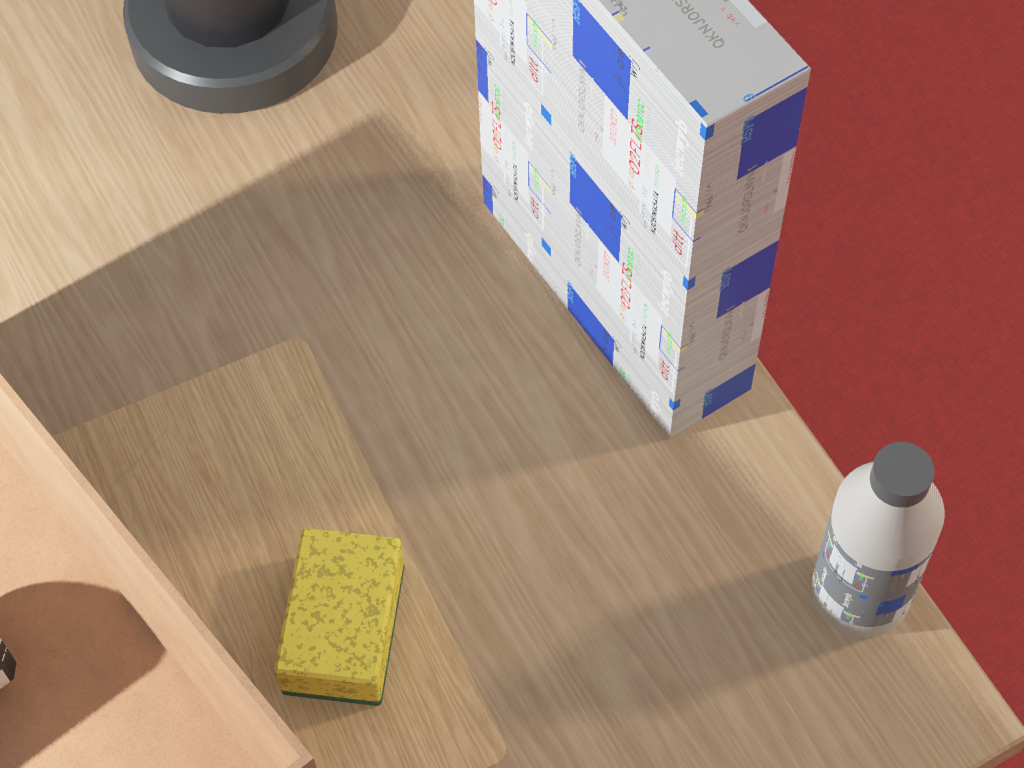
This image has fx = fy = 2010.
(1) How far into the scene is the box at 645,177, counting from the camera?
A) 39 in
B) 22 in
Solution: A
(2) Less than 90 in between the lens and the sponge at 340,617?
A) No
B) Yes
Solution: B
(3) In terms of distance to the camera, which is greater: the bottle at 878,542 or the spot at pixel 470,25?
A) the bottle at 878,542
B) the spot at pixel 470,25
Solution: B
(4) Depth reading at the spot at pixel 507,159?
A) 46 in
B) 8 in
C) 25 in
D) 14 in
Solution: A
(5) Please give distance of the box at 645,177 from the sponge at 340,617.
A) 6 in
B) 21 in
C) 38 in
D) 11 in
Solution: D
(6) Which one is closer to the lens, the spot at pixel 342,421 or the spot at pixel 810,82, in this image?
A) the spot at pixel 342,421
B) the spot at pixel 810,82
Solution: A
(7) Would you say the spot at pixel 137,530 lies more than 60 in from where the camera is?
A) No
B) Yes
Solution: A
